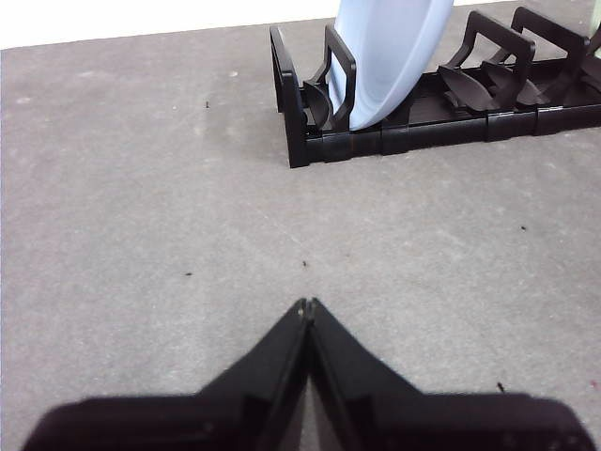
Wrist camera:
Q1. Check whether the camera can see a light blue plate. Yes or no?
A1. Yes

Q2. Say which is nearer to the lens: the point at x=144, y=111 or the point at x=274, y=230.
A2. The point at x=274, y=230

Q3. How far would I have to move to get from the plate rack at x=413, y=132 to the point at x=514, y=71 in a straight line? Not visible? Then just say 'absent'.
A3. 9.8 centimetres

